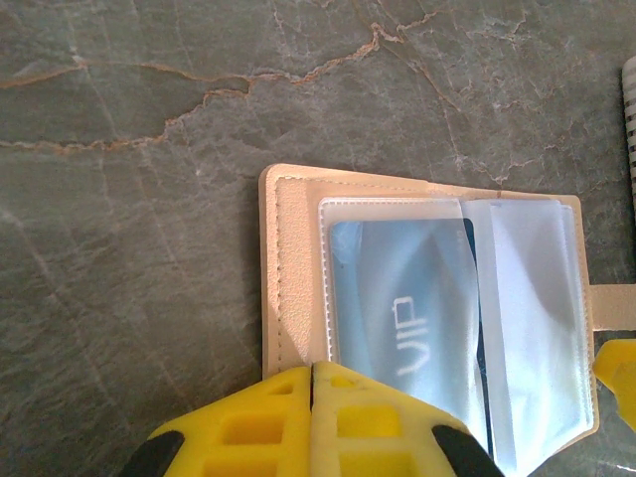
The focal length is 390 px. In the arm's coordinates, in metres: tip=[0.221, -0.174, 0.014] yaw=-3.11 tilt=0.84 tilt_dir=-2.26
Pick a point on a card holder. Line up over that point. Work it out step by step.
Card holder: pixel (288, 298)
Going straight down, the gripper lands at: (304, 379)
Error right in the picture ≈ -0.008 m
Error up in the picture ≈ 0.020 m
Picture right, in the arm's axes = (cos(yaw), sin(yaw)) = (cos(-3.11), sin(-3.11)) = (-1.000, -0.032)
Picture up, in the arm's axes = (-sin(yaw), cos(yaw)) = (0.032, -1.000)
Move = error right * picture right + error up * picture up = -0.008 * (-1.000, -0.032) + 0.020 * (0.032, -1.000) = (0.009, -0.020) m
Goal = tip + move = (0.221, -0.174) + (0.009, -0.020) = (0.230, -0.194) m
Length of the move = sqrt(0.009^2 + (-0.020)^2) = 0.022 m
Lined up already (within 0.02 m)? 0.022 >= 0.02, so no
